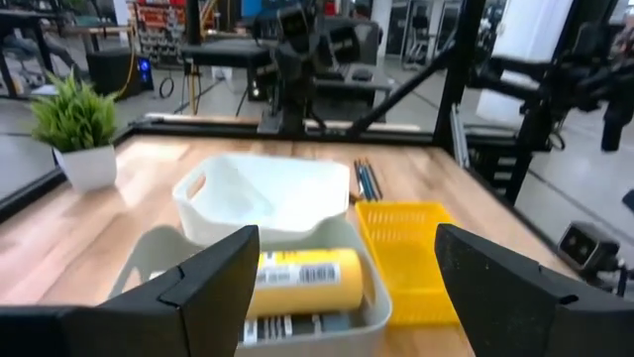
| measured depth of pixel (0, 101) | 325.3 centimeters |
| pixel (512, 309) to pixel (242, 313) dist | 6.8 centimeters |
| pixel (242, 313) depth | 8.9 centimeters |
